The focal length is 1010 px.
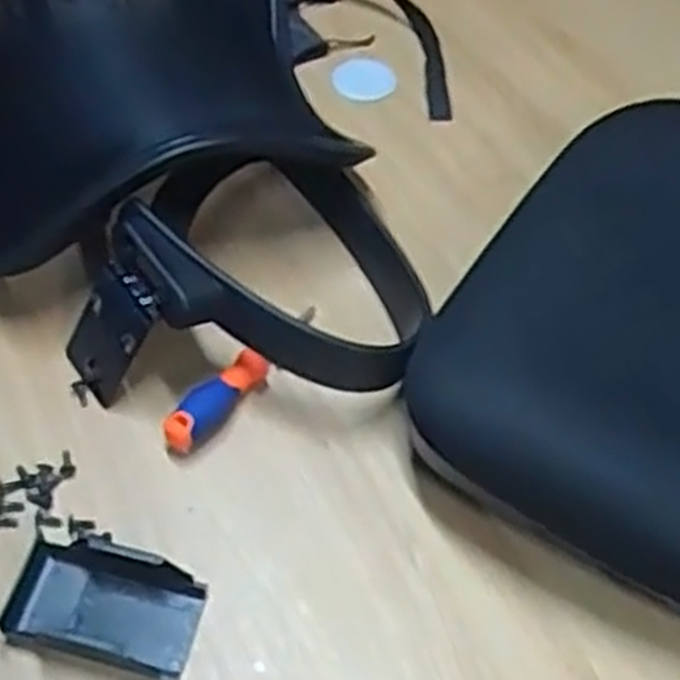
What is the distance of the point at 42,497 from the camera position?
76.4 cm

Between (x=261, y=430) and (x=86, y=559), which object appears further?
(x=261, y=430)

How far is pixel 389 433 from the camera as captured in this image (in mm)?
819

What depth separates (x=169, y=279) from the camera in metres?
0.77

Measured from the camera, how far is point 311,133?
2.987 ft

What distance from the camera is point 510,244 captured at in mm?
871

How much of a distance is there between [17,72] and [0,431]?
0.47 meters

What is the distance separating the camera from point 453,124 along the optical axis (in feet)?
3.56

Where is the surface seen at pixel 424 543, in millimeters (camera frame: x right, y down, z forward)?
(63, 154, 761)

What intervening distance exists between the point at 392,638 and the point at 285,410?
213mm

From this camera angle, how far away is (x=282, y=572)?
2.415 feet

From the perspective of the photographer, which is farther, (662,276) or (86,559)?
(662,276)

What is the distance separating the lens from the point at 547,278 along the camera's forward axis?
85.8 centimetres

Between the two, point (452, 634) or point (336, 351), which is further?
point (336, 351)

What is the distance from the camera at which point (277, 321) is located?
789 mm

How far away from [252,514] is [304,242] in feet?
0.98

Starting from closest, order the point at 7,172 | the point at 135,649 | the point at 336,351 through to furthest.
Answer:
1. the point at 135,649
2. the point at 336,351
3. the point at 7,172

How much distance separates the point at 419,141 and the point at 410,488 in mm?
433

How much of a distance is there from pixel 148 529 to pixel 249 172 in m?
0.39

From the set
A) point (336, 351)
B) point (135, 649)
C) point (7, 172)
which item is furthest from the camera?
point (7, 172)

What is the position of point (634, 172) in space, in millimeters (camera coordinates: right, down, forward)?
(254, -144, 917)

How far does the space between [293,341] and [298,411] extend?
7.1 centimetres

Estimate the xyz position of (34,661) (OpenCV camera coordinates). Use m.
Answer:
(-0.217, 0.228, 0.687)
